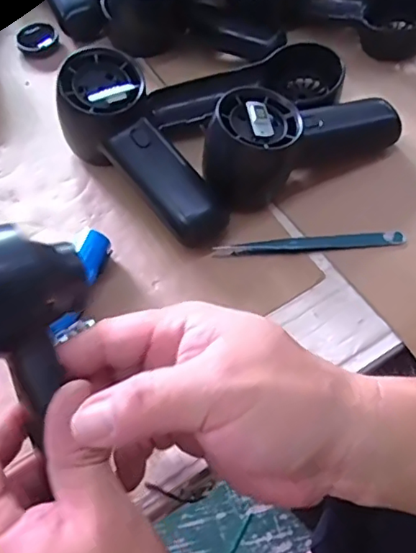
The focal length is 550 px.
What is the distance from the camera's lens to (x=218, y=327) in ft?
0.78

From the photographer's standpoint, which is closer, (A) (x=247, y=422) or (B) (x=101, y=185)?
(A) (x=247, y=422)

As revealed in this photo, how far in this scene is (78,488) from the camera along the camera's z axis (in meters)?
0.23

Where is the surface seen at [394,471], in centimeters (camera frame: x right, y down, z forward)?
(8.1, 8.4, 23.9)

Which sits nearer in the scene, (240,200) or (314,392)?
(314,392)

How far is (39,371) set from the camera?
254 mm

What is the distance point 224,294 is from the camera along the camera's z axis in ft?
1.16

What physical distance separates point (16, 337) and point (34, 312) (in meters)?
0.01

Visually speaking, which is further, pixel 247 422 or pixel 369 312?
pixel 369 312

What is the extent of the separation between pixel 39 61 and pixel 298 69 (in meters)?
0.22

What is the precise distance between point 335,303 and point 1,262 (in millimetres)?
208

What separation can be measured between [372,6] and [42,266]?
1.268 feet

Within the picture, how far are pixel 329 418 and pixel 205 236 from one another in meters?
0.17

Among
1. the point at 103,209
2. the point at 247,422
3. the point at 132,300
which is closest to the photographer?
the point at 247,422

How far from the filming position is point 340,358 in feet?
1.10

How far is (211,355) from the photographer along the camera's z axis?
0.22 metres

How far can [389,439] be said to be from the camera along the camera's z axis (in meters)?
0.23

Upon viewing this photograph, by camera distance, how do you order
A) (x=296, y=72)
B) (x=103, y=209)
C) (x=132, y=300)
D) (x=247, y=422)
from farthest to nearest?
(x=296, y=72), (x=103, y=209), (x=132, y=300), (x=247, y=422)

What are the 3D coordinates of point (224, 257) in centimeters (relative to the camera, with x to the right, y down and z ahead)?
(1.1, -1.3, 36.8)

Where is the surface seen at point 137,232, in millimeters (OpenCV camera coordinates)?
(-49, -30, 377)

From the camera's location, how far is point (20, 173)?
398mm

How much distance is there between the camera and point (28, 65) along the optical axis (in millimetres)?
454

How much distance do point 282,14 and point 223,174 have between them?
19.8cm
